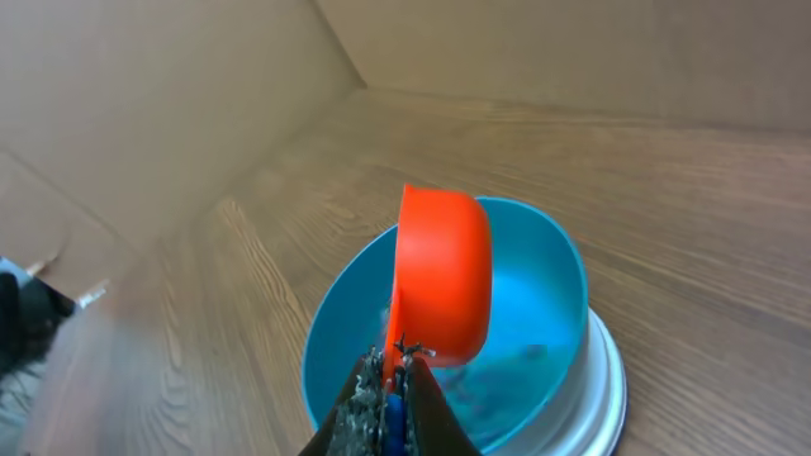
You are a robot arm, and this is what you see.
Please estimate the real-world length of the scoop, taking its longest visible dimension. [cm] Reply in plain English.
Somewhere around 5.7 centimetres.
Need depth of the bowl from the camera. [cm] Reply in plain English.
25.7 centimetres.
